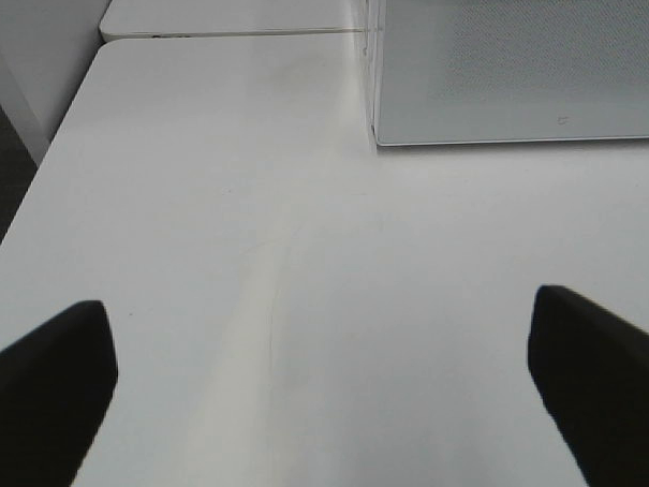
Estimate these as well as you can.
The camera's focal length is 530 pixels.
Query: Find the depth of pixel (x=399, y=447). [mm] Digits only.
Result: 355
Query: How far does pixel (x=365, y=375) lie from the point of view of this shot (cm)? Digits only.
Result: 38.7
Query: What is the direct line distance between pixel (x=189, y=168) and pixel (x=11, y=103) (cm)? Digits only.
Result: 20.4
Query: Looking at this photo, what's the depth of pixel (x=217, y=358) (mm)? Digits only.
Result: 401
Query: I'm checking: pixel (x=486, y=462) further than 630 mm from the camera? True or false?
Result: false
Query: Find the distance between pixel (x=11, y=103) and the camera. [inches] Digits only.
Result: 21.8
